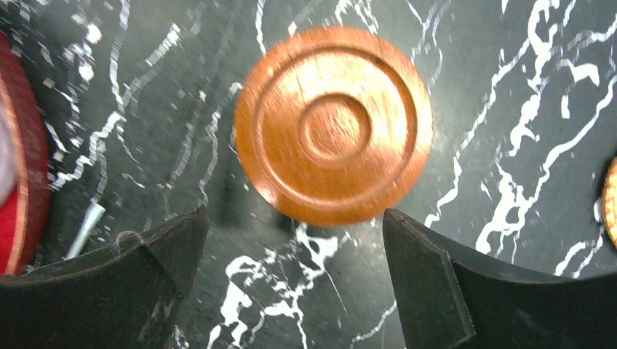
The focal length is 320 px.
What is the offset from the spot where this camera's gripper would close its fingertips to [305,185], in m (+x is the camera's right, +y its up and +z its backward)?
(0.006, 0.013, -0.033)

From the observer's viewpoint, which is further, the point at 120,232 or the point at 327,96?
the point at 120,232

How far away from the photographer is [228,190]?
19.3 cm

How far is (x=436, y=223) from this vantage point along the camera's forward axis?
0.193 meters

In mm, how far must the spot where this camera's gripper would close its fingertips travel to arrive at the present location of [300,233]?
51

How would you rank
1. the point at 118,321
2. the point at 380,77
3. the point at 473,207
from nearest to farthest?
1. the point at 118,321
2. the point at 380,77
3. the point at 473,207

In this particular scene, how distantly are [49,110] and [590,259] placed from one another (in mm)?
343

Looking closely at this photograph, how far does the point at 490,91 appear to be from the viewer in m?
0.178

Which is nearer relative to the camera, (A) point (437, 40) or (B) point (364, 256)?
(A) point (437, 40)

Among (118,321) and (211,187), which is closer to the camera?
(118,321)

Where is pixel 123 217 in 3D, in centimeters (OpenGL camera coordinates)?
(-11.7, -2.5, -19.8)

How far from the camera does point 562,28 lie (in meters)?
0.170

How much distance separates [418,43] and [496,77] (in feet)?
0.160

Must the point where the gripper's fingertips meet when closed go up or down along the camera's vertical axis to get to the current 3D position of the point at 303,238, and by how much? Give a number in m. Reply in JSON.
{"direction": "down", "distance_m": 0.020}

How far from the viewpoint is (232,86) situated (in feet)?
0.594

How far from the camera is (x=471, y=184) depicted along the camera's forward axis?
18.8 centimetres

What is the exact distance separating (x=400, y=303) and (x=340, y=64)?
0.121 meters

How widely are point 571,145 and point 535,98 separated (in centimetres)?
3.6

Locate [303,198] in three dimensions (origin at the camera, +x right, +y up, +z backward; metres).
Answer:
(-0.003, -0.012, -0.183)

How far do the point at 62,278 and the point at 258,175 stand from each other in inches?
4.71

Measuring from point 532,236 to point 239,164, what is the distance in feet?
0.610

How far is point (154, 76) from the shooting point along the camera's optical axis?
7.12 inches

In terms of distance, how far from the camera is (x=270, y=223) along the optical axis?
0.196 metres

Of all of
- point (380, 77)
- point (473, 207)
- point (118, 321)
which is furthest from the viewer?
point (473, 207)

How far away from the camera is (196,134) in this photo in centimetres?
18.7

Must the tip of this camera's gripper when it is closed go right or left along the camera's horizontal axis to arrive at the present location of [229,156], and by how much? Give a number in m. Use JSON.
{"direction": "left", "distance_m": 0.040}

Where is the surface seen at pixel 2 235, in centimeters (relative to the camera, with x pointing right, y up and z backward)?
(-19.3, -3.6, -19.6)
